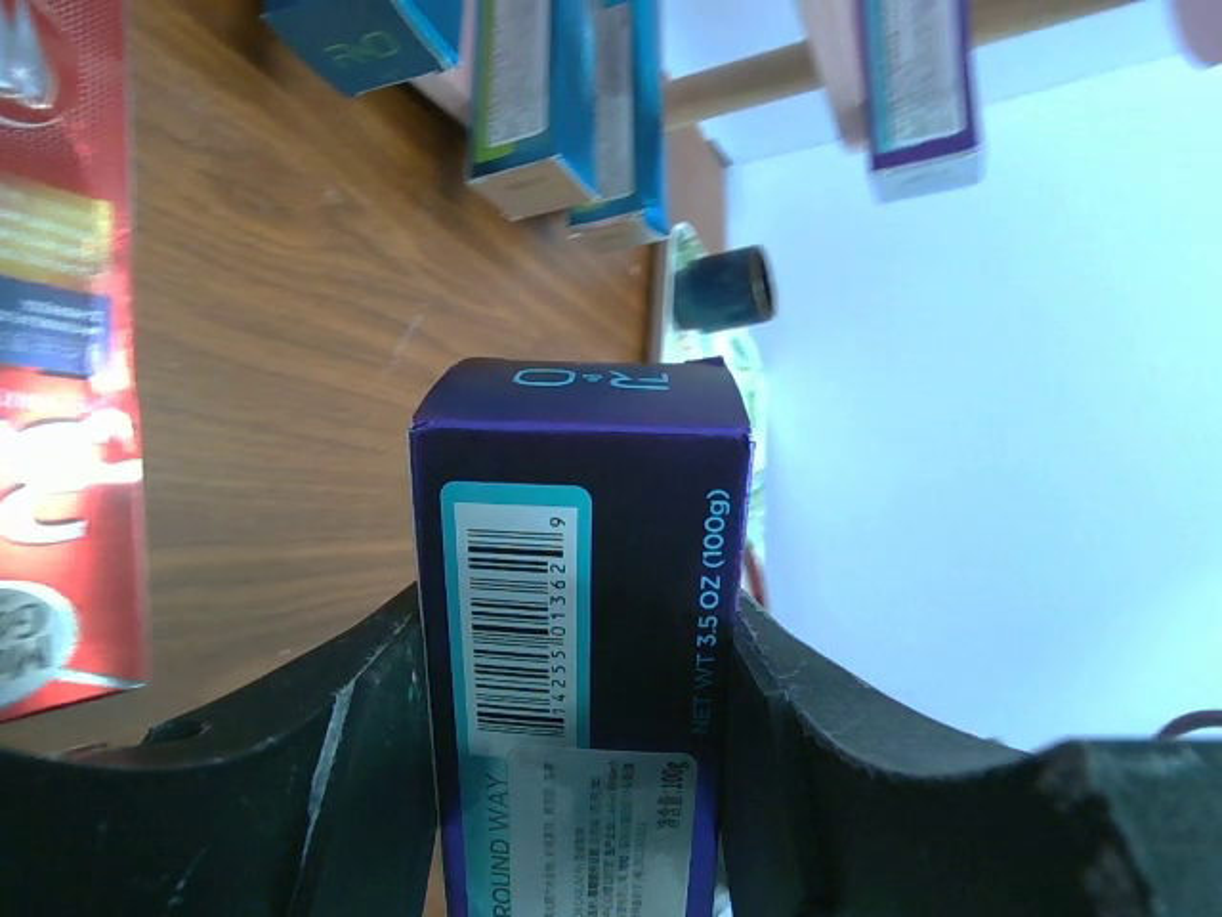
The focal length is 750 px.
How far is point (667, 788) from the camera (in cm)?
11.4
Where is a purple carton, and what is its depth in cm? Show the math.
Position in the image: (579, 488)
Edge pixels: (426, 638), (730, 638)
Span in the image = 730 - 426 = 304 px
Real span ~ 4.4 cm
Distance from the camera = focal length * real span / span in the image = 750 * 4.4 / 304 = 10.9 cm
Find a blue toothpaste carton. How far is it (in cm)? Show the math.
Position in the image: (367, 46)
Edge pixels: (291, 47), (459, 47)
Span in the image = 459 - 291 = 168 px
Real span ~ 5.6 cm
Distance from the camera = focal length * real span / span in the image = 750 * 5.6 / 168 = 25.0 cm
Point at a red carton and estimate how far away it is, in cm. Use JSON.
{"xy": [69, 415], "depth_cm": 16.7}
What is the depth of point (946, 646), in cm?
74.4
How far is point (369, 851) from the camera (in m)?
0.084
